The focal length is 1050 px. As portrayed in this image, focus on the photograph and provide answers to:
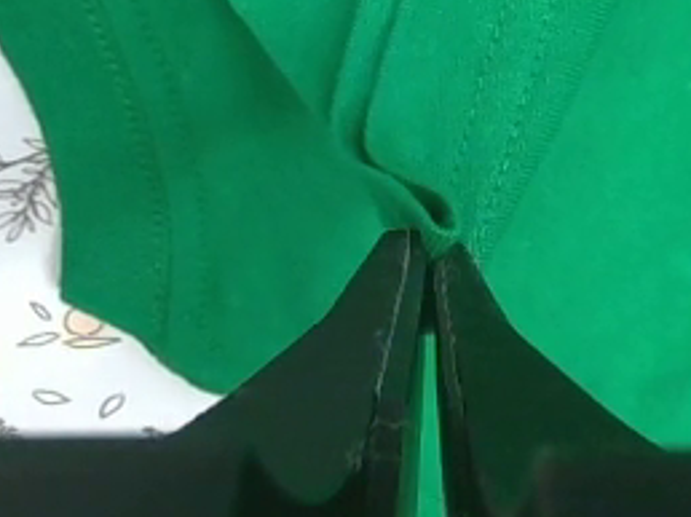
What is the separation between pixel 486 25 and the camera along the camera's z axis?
0.183 metres

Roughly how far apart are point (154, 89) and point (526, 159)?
72mm

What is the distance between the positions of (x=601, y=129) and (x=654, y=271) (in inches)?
1.60

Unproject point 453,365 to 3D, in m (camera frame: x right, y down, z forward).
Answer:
(0.010, 0.010, 0.097)

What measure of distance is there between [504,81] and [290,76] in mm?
39

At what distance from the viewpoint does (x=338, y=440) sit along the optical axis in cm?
7.9

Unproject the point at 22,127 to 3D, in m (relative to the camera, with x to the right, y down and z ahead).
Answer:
(-0.058, -0.024, 0.192)

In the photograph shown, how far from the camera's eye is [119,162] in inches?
7.67

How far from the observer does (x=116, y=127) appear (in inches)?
7.53

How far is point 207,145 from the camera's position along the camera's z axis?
19.6cm

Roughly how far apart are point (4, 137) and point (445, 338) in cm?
11.7

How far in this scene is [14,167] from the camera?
0.196 m

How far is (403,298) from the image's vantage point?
0.117 metres

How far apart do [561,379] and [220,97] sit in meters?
0.115

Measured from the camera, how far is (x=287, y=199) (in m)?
0.205

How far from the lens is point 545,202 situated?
21.7 centimetres

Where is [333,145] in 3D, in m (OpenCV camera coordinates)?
(-0.002, -0.021, 0.198)
